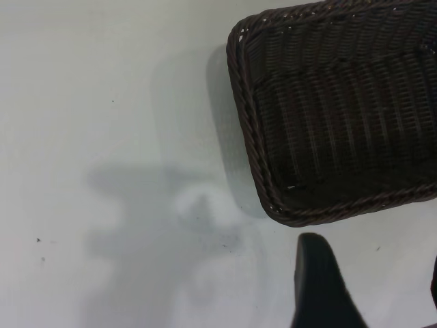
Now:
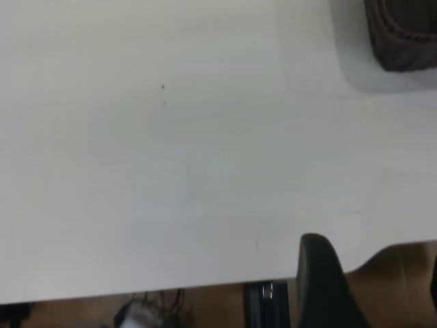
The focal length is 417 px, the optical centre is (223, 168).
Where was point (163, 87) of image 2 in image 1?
[38, 240]
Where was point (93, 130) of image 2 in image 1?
out of view
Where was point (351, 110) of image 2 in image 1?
[243, 239]
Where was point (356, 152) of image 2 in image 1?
[252, 283]
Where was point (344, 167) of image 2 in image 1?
[241, 301]
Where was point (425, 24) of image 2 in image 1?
[307, 146]
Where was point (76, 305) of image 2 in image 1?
out of view
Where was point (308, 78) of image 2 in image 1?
[198, 209]
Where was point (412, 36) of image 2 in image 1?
[295, 215]
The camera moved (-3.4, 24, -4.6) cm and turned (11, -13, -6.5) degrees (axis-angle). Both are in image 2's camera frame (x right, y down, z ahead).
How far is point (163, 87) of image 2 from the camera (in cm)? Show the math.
In image 1: (38, 240)
Lens distortion: small
Without the rotation = (38, 240) rotated by (-11, 13, 6.5) degrees = (126, 302)
Shift in y = 302 - 87 = 215 px
Pixels from centre = 302 - 168 = 134 px
Depth = (focal length * move down - pixels from centre * move ahead) / shift = (417 * 24 - 134 * (-4.6)) / 215 = (10008 - (-616.4)) / 215 = 10624.4 / 215 = 49.4 cm
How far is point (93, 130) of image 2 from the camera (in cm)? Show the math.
In image 1: out of view, so can't triangulate
Depth by eye: about 49.0 cm
